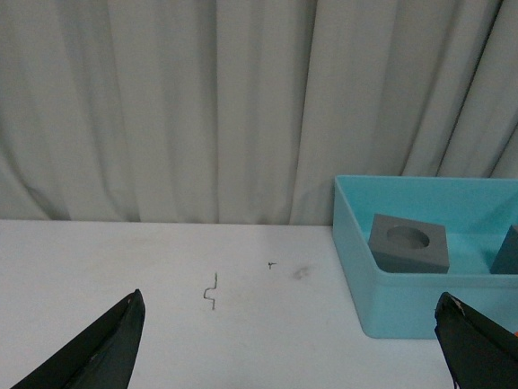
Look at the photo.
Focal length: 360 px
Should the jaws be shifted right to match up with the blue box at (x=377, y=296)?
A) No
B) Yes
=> B) Yes
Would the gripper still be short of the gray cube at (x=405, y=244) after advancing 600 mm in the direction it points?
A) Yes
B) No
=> B) No
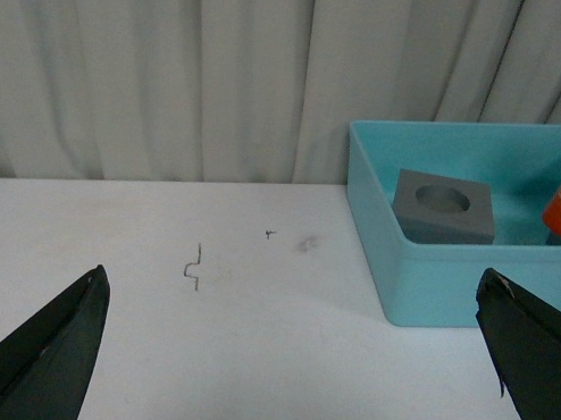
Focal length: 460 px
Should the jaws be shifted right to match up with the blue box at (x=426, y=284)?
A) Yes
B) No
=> A) Yes
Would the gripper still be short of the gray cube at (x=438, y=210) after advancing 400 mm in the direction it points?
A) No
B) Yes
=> A) No
